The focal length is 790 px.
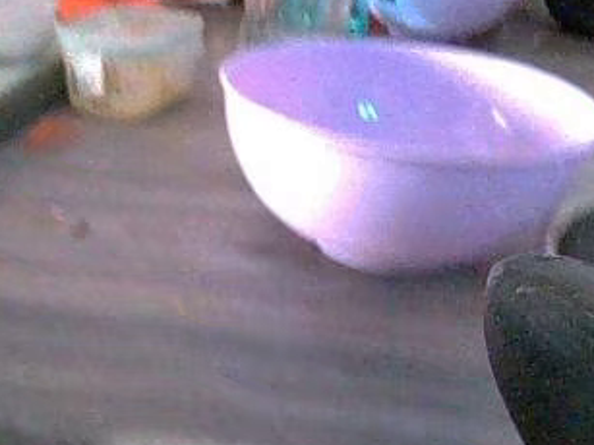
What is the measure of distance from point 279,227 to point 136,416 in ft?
0.415

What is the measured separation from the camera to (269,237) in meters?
0.325

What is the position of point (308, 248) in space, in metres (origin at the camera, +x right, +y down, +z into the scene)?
(0.004, 0.011, 0.320)

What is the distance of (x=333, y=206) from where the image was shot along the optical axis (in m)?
0.274

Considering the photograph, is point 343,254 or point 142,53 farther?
point 142,53

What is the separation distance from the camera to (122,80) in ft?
1.353

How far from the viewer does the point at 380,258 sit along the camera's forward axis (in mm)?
288

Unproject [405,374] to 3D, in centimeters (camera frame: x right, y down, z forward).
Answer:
(3.4, 4.8, 25.7)

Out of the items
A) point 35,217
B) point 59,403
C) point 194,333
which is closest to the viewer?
point 59,403

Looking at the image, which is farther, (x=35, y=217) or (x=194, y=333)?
(x=35, y=217)

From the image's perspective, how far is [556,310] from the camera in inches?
3.58

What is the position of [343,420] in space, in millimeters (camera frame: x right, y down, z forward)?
(13, 58, 234)

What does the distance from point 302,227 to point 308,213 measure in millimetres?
11

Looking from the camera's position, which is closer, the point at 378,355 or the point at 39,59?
the point at 378,355

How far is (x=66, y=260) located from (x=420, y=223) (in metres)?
0.132

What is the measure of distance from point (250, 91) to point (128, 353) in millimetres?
126

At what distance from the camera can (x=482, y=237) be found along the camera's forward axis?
28.1cm

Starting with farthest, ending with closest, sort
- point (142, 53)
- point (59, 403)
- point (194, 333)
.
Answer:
point (142, 53) > point (194, 333) > point (59, 403)

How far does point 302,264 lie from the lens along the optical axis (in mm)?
309

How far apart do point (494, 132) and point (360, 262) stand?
0.312 ft

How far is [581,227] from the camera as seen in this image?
11.93 inches

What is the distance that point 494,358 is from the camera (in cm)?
10.6

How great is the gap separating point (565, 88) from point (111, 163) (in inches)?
8.02
